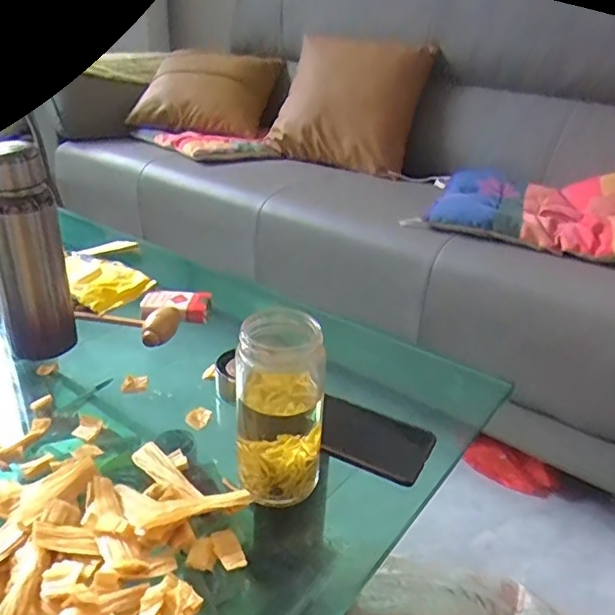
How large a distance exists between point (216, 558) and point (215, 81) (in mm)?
1247

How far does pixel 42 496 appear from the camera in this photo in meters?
0.437

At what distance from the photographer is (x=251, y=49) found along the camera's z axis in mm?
1683

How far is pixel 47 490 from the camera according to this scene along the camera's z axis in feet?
1.448

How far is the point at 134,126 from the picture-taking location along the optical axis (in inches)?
61.71

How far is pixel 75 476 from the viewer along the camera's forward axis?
45.6cm

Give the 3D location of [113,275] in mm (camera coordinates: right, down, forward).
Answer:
(-262, -43, 757)

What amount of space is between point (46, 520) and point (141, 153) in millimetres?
1134

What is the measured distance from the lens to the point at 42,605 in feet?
1.196

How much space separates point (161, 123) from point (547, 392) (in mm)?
1182

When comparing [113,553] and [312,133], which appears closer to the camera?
[113,553]

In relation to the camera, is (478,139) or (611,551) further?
(478,139)

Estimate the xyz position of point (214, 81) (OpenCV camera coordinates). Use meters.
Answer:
(-0.233, -0.563, 1.394)

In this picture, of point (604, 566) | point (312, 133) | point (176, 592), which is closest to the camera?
point (176, 592)

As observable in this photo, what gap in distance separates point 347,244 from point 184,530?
71.6 cm

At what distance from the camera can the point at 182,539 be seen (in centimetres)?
41.9

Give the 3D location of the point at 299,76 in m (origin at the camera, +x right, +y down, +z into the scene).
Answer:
(-0.020, -0.598, 1.447)

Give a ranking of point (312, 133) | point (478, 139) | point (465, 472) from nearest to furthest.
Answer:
point (465, 472), point (478, 139), point (312, 133)

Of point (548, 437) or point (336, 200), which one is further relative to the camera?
point (336, 200)

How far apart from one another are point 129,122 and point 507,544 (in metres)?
1.391

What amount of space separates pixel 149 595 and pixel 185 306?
399 millimetres

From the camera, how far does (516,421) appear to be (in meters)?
1.027

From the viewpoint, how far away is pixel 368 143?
1305 mm
